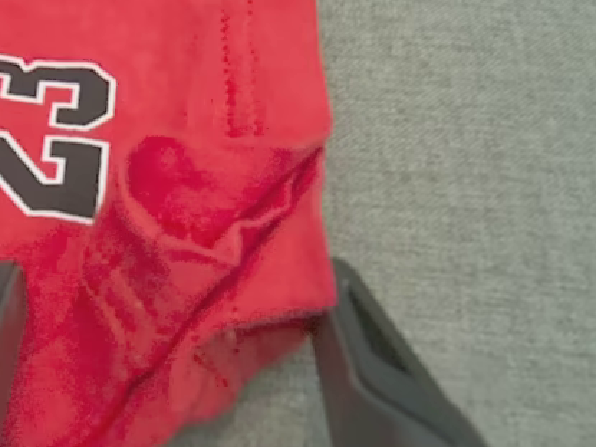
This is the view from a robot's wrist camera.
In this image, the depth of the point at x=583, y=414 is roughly 120mm.
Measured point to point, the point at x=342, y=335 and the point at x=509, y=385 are 39mm apart.
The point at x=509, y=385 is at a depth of 120mm.
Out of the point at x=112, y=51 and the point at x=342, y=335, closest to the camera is the point at x=342, y=335.
